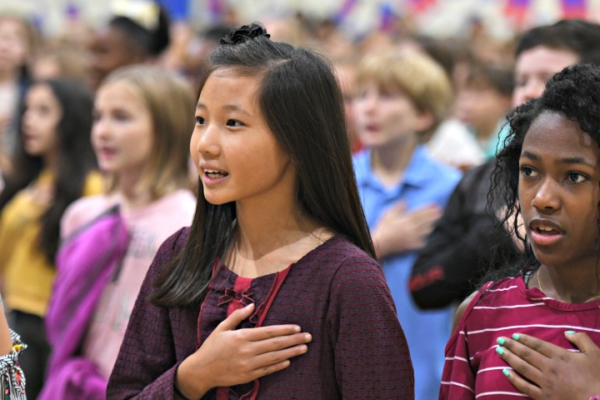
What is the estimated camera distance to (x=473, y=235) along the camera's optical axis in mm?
6234

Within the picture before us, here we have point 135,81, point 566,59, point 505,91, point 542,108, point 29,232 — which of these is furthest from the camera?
point 505,91

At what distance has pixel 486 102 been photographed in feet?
40.3

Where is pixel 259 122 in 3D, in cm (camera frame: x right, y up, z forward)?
(-9, 18, 437)

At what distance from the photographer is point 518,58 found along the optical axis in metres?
6.60

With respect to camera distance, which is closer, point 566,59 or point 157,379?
point 157,379

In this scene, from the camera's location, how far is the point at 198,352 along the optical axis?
4.36 metres

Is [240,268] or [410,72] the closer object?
[240,268]

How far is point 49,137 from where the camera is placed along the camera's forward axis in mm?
9508

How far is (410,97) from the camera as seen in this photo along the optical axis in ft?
27.7

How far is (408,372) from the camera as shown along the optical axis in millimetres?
4234

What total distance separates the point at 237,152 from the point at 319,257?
12.4 inches

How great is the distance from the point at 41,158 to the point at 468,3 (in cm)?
1034

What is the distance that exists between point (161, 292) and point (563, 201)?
1090 millimetres

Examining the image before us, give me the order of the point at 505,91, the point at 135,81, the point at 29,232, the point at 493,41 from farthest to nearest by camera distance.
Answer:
the point at 493,41 → the point at 505,91 → the point at 29,232 → the point at 135,81

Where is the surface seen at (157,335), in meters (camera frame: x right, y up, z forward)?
(-0.35, -0.34, 4.66)

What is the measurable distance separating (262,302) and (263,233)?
241mm

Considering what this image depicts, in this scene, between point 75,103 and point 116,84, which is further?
point 75,103

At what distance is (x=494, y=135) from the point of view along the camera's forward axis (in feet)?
39.7

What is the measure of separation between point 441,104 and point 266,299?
14.6 ft

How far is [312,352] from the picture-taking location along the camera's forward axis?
13.9 feet

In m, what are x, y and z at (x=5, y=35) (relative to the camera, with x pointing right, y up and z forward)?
(-2.22, 1.24, 14.19)

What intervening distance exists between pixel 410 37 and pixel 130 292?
23.5 feet
